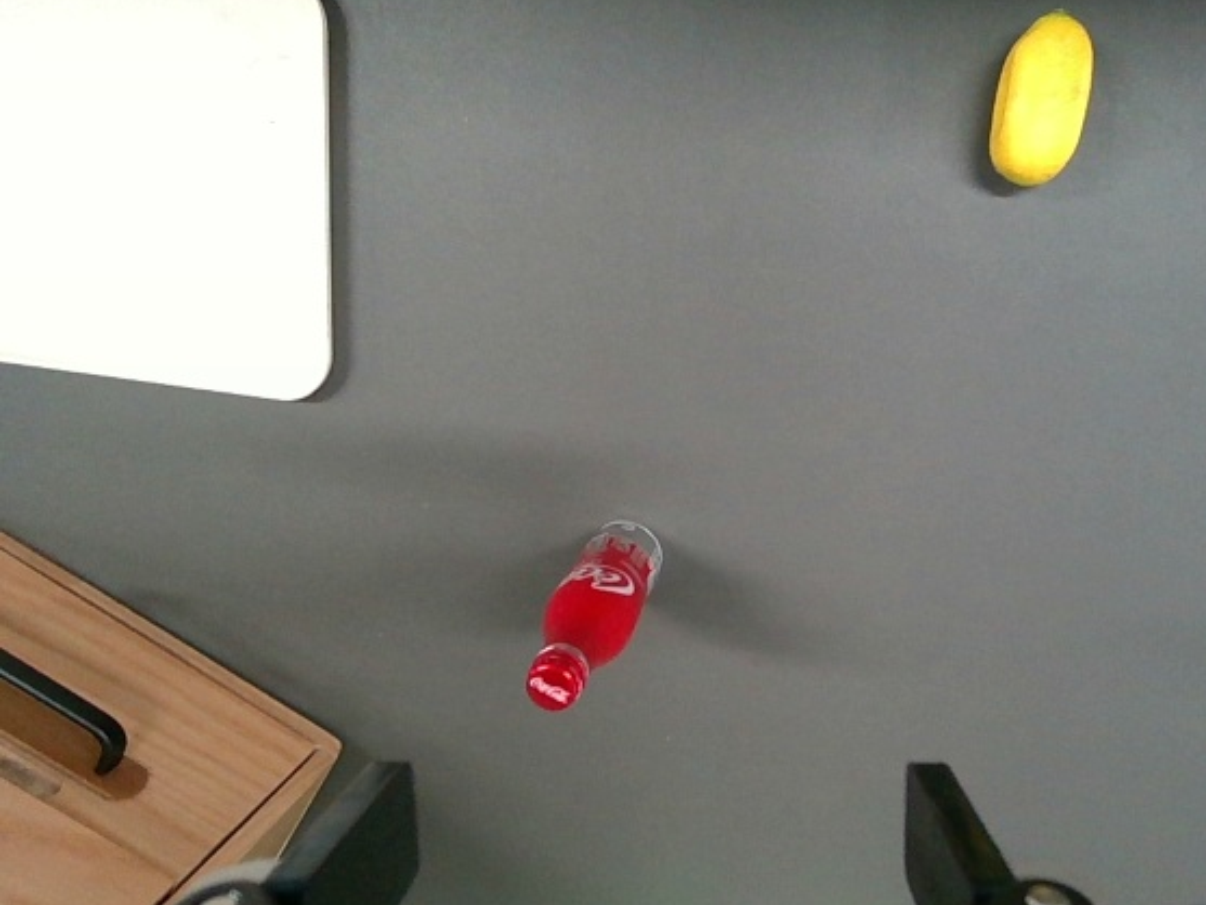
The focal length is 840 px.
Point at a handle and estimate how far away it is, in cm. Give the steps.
Location: (16, 672)
Opposite edges: (17, 658), (120, 761)
Size in pixels = sqrt((120 - 17)**2 + (761 - 658)**2) = 146 px
True size ~ 9.0 cm
Depth = focal length * true size / size in pixels = 840 * 9.0 / 146 = 51.8 cm
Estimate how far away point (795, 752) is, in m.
0.627
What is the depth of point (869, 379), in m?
0.541
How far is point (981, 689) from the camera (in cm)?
59.8
